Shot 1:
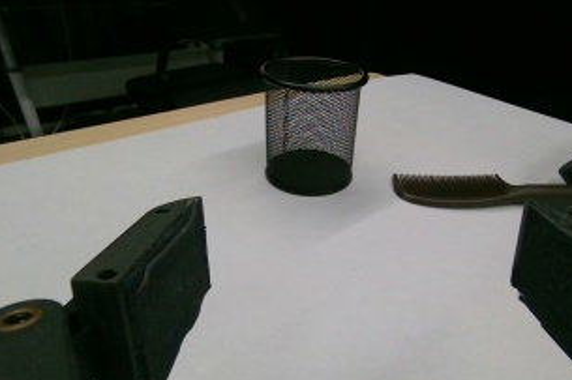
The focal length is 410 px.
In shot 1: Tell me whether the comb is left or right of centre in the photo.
right
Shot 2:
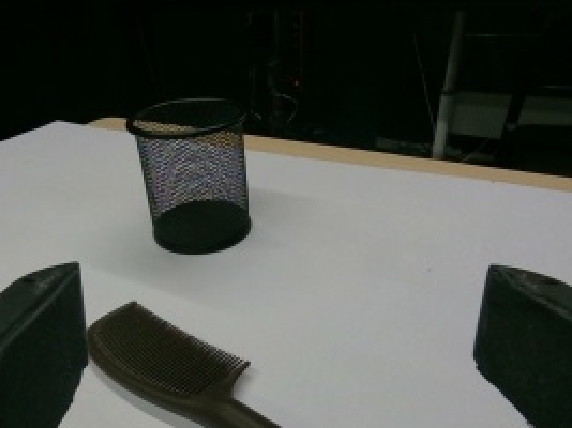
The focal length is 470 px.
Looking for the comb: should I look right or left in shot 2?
left
